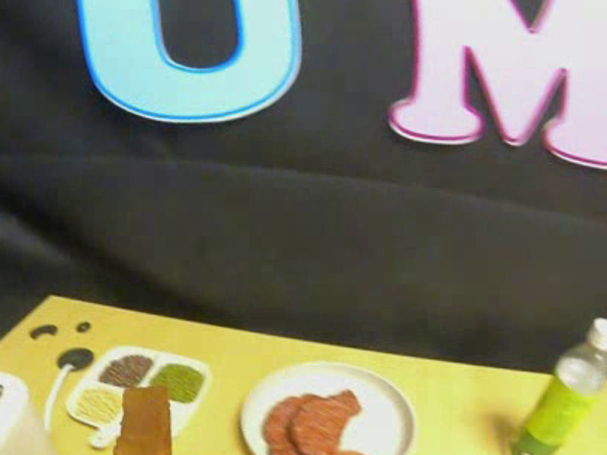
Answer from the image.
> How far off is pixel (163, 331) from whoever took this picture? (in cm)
About 68.3 centimetres from the camera.
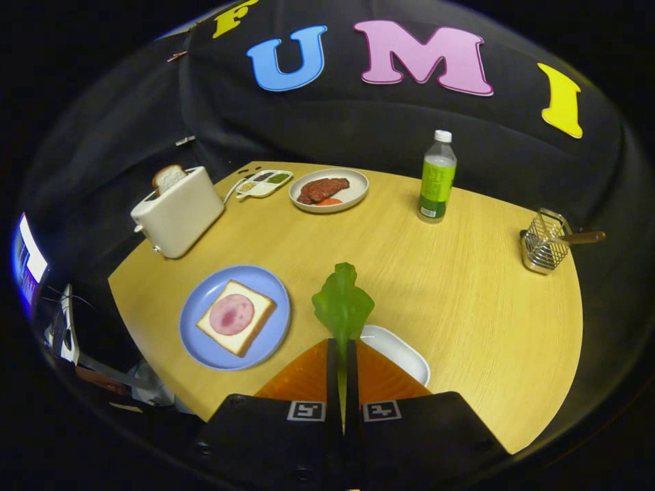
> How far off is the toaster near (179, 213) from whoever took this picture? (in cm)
About 42.8 centimetres from the camera.
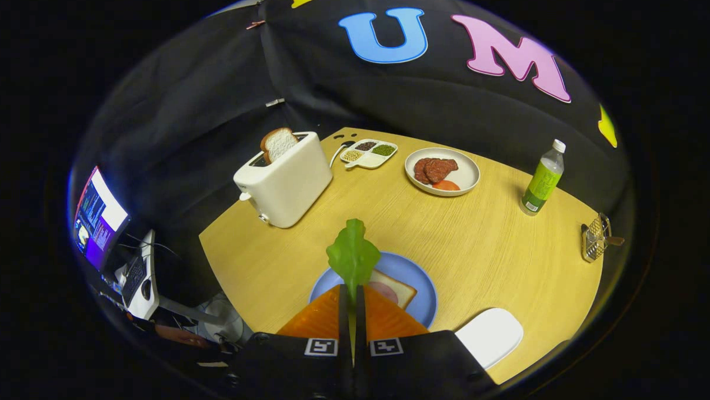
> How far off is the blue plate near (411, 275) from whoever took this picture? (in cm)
About 28.2 centimetres from the camera.
